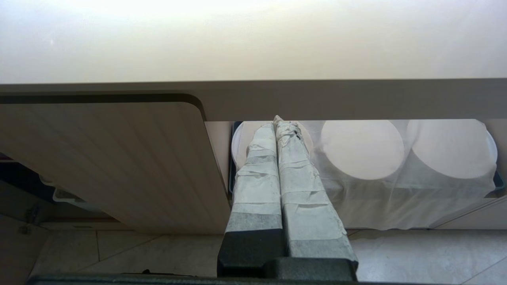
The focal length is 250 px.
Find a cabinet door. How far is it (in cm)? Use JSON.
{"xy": [119, 158], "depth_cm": 49.6}
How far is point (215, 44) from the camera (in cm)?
35.5
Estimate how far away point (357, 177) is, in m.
0.69
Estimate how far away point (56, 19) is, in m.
0.39
